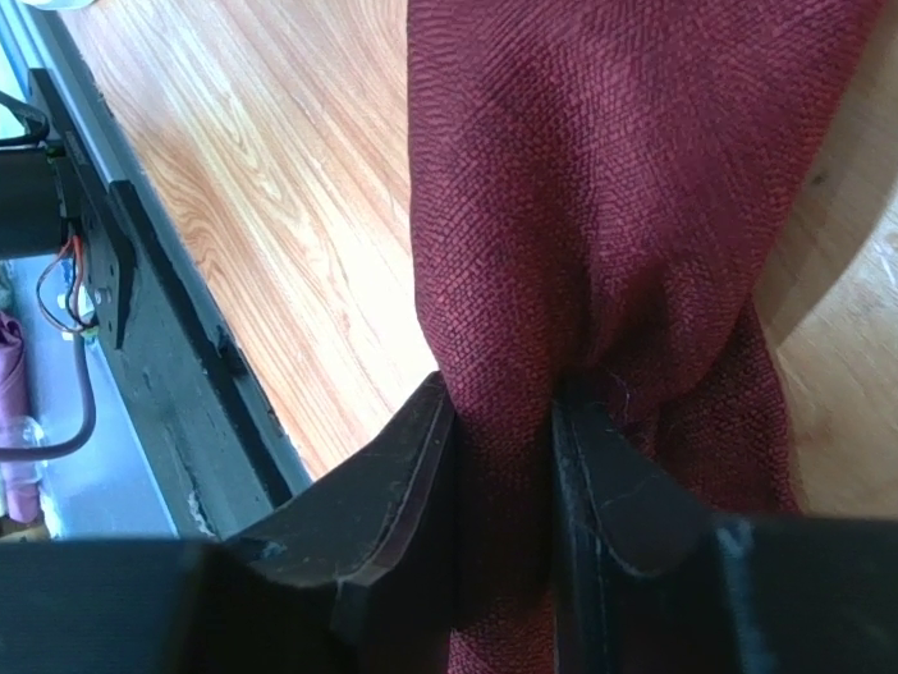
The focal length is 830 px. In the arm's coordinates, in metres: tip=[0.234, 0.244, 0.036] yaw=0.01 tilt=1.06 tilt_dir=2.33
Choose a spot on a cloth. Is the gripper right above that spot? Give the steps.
Cloth: pixel (641, 23)
Where the gripper would land: (594, 364)
Gap right in the image ≈ 0.038 m
Gap up in the image ≈ 0.060 m
Image right, in the arm's axes = (cos(yaw), sin(yaw)) = (cos(0.01), sin(0.01)) = (1.000, 0.010)
Image up, in the arm's axes = (-sin(yaw), cos(yaw)) = (-0.010, 1.000)
Move = gap right × image right + gap up × image up = 0.038 × (1.000, 0.010) + 0.060 × (-0.010, 1.000) = (0.037, 0.060) m
New position = tip + move = (0.234, 0.244) + (0.037, 0.060) = (0.271, 0.304) m
Length of the move = √(0.037² + 0.060²) = 0.070 m
Lined up (within 0.02 m)? 0.070 ≥ 0.02, so no
